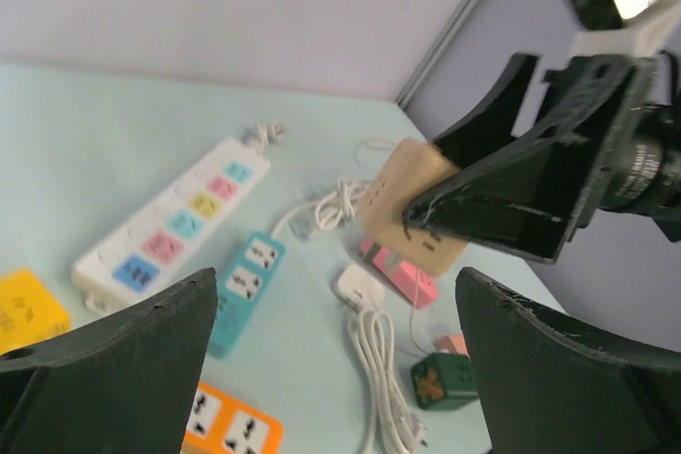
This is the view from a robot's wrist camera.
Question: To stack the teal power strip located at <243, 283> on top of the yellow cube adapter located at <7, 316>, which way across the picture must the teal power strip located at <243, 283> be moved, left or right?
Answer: left

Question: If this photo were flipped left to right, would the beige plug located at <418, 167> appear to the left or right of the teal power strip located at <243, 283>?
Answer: left

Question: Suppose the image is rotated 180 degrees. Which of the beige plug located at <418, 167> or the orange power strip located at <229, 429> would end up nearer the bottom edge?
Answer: the beige plug

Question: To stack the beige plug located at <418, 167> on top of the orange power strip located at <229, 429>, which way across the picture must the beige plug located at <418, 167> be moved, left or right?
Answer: left

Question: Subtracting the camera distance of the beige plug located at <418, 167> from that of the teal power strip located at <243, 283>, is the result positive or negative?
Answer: positive

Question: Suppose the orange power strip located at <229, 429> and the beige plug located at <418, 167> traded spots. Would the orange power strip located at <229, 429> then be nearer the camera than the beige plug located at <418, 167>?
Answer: yes

